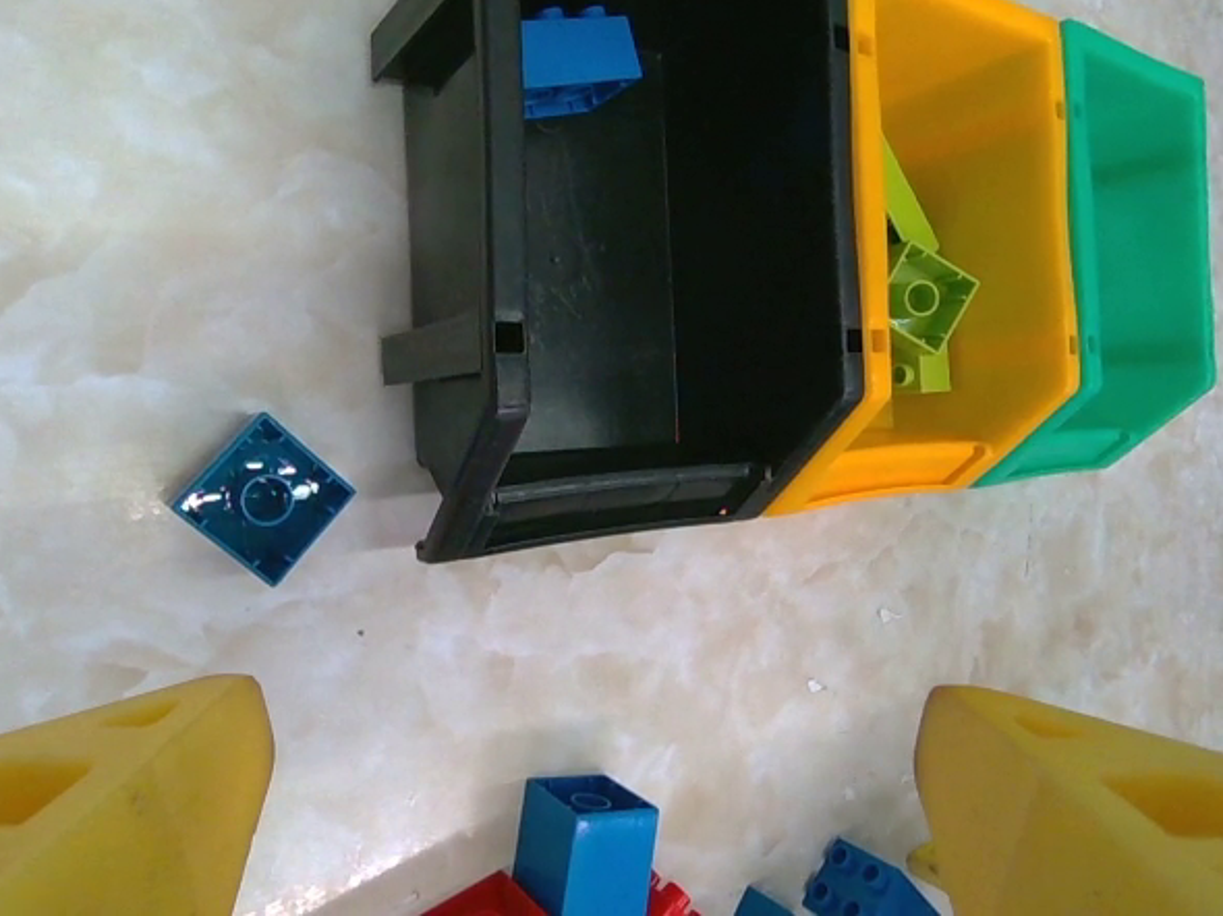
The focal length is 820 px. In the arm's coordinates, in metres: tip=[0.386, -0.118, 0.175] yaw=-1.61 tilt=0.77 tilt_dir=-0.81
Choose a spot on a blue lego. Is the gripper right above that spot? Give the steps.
Blue lego: at (266, 496)
Going straight down, the gripper lands at: (271, 579)
Offset right in the image ≈ -0.007 m
Offset up in the image ≈ 0.023 m
Image right, in the arm's axes = (cos(yaw), sin(yaw)) = (cos(-1.61), sin(-1.61)) = (-0.039, -0.999)
Image up, in the arm's axes = (-sin(yaw), cos(yaw)) = (0.999, -0.039)
Move = offset right × image right + offset up × image up = -0.007 × (-0.039, -0.999) + 0.023 × (0.999, -0.039) = (0.023, 0.006) m
New position = tip + move = (0.386, -0.118) + (0.023, 0.006) = (0.409, -0.112) m
Length of the move = √(0.023² + 0.006²) = 0.024 m
Lined up (within 0.02 m)? 0.024 ≥ 0.02, so no
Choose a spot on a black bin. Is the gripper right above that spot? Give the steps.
Black bin: at (631, 355)
Going straight down, the gripper lands at: (271, 579)
Offset right in the image ≈ 0.117 m
Offset up in the image ≈ 0.072 m
Image right, in the arm's axes = (cos(yaw), sin(yaw)) = (cos(-1.61), sin(-1.61)) = (-0.039, -0.999)
Image up, in the arm's axes = (-sin(yaw), cos(yaw)) = (0.999, -0.039)
Move = offset right × image right + offset up × image up = 0.117 × (-0.039, -0.999) + 0.072 × (0.999, -0.039) = (0.067, -0.120) m
New position = tip + move = (0.386, -0.118) + (0.067, -0.120) = (0.453, -0.238) m
Length of the move = √(0.067² + (-0.120)²) = 0.137 m
Lined up (within 0.02 m)? 0.137 ≥ 0.02, so no
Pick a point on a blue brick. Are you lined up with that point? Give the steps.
Blue brick: at (581, 61)
Going straight down, the gripper lands at: (271, 579)
Offset right in the image ≈ 0.073 m
Offset up in the image ≈ 0.152 m
Image right, in the arm's axes = (cos(yaw), sin(yaw)) = (cos(-1.61), sin(-1.61)) = (-0.039, -0.999)
Image up, in the arm's axes = (-sin(yaw), cos(yaw)) = (0.999, -0.039)
Move = offset right × image right + offset up × image up = 0.073 × (-0.039, -0.999) + 0.152 × (0.999, -0.039) = (0.149, -0.079) m
New position = tip + move = (0.386, -0.118) + (0.149, -0.079) = (0.535, -0.197) m
Length of the move = √(0.149² + (-0.079)²) = 0.169 m
Lined up (within 0.02 m)? 0.169 ≥ 0.02, so no
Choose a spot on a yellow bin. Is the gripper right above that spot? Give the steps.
Yellow bin: at (954, 65)
Going straight down, the gripper lands at: (271, 579)
Offset right in the image ≈ 0.220 m
Offset up in the image ≈ 0.183 m
Image right, in the arm's axes = (cos(yaw), sin(yaw)) = (cos(-1.61), sin(-1.61)) = (-0.039, -0.999)
Image up, in the arm's axes = (-sin(yaw), cos(yaw)) = (0.999, -0.039)
Move = offset right × image right + offset up × image up = 0.220 × (-0.039, -0.999) + 0.183 × (0.999, -0.039) = (0.174, -0.227) m
New position = tip + move = (0.386, -0.118) + (0.174, -0.227) = (0.560, -0.345) m
Length of the move = √(0.174² + (-0.227)²) = 0.286 m
Lined up (within 0.02 m)? 0.286 ≥ 0.02, so no
